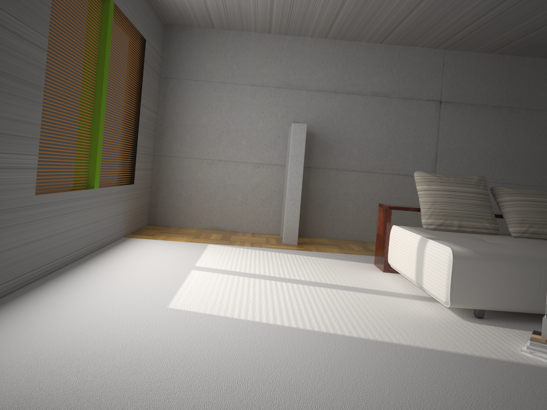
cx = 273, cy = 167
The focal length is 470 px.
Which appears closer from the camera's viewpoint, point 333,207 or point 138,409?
point 138,409

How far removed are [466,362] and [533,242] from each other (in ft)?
7.47

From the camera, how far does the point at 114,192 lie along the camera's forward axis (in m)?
5.44

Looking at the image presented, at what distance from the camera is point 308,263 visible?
519 centimetres

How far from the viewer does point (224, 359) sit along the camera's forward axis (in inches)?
95.5

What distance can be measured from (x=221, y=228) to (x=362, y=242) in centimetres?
220

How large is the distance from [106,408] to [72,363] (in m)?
0.48

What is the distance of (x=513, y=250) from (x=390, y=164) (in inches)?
151

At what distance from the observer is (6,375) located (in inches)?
81.5

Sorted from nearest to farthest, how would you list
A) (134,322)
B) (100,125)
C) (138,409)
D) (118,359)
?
(138,409) → (118,359) → (134,322) → (100,125)

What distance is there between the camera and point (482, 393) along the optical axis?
7.44 feet

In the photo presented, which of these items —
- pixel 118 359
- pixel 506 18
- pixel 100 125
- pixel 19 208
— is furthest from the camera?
pixel 506 18

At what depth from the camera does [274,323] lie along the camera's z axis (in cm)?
307

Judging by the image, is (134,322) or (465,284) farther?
(465,284)

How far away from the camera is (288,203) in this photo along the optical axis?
648 centimetres

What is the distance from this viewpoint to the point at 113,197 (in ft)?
17.8

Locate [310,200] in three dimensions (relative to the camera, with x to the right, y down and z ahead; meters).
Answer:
(0.59, 0.52, 7.44)

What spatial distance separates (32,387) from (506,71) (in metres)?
7.72

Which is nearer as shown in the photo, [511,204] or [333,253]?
[511,204]

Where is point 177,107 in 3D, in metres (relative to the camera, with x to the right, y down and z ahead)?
(-1.50, -0.93, 7.38)

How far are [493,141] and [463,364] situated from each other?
5717mm

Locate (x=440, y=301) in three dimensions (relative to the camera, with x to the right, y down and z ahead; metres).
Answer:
(1.29, 1.03, 3.64)

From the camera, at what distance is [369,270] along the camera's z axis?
201 inches
